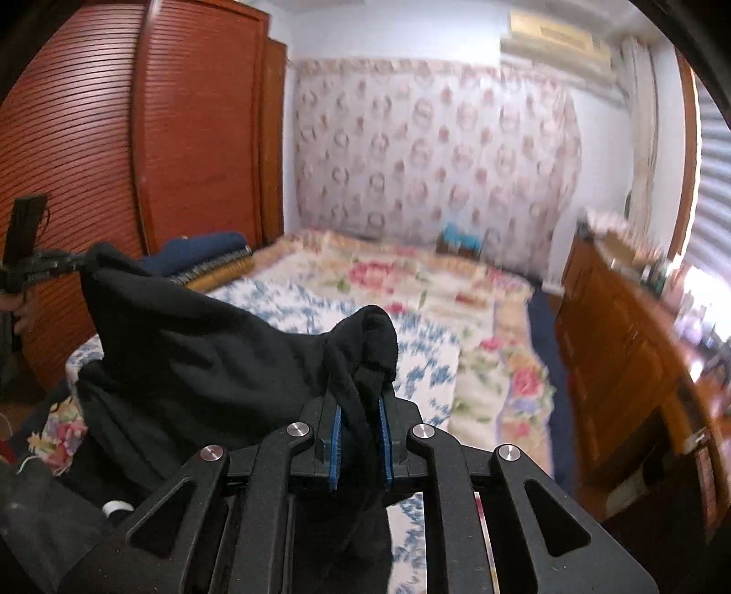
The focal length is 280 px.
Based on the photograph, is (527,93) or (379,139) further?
(379,139)

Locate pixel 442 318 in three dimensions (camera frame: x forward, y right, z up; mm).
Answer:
(1004, 308, -61)

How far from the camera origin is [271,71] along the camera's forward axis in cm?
156.0

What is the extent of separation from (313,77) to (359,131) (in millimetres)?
663

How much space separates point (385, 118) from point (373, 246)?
108.6cm

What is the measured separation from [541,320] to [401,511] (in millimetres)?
1102

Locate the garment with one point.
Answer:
(192, 347)

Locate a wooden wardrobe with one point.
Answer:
[137,137]

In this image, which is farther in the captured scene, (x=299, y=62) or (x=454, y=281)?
(x=299, y=62)

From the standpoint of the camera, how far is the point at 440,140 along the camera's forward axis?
1.728m

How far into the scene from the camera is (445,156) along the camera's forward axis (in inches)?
69.91

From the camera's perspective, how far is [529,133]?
1418 mm

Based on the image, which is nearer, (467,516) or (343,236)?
(467,516)

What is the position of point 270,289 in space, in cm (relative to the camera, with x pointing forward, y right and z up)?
(58.9, -18.9, 2.6)

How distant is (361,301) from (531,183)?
154.7 centimetres

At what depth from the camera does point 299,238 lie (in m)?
1.545

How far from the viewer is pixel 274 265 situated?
1.233 meters

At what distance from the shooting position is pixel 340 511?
9.4 cm

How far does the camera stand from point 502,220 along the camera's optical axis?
1.799 metres

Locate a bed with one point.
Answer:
(411,311)
